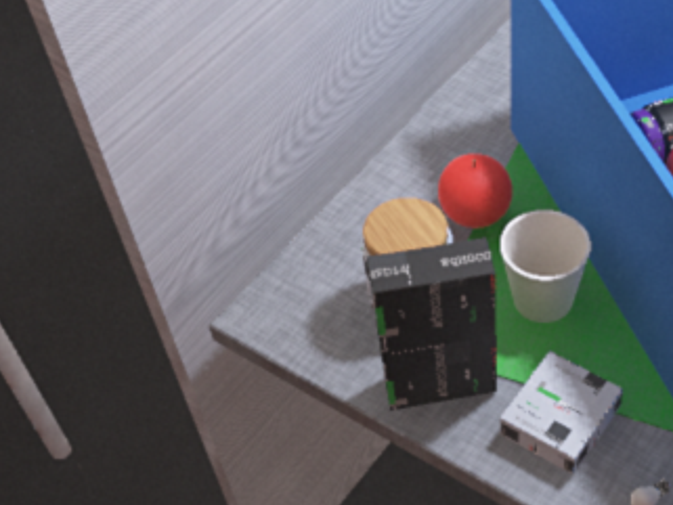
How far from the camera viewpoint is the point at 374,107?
1.339m

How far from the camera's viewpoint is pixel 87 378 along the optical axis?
6.337 ft

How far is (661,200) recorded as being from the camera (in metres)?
0.944

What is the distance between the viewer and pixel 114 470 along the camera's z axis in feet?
5.979

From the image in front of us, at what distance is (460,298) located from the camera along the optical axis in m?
0.968

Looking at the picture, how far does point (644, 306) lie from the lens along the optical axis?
105.4cm

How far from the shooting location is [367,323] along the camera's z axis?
1.148 m

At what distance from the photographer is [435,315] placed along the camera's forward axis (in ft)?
3.218
